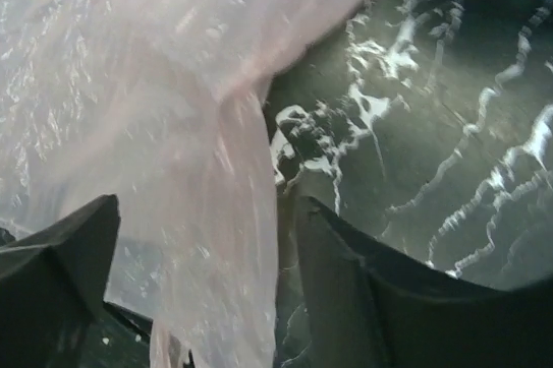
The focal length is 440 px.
Hit the trash bag @ column 79, row 58 from its left side, as seen in the image: would it move toward the picture's middle?
=> yes
To fix the centring error on the trash bag @ column 79, row 58, should the camera be rotated right or left?
=> left
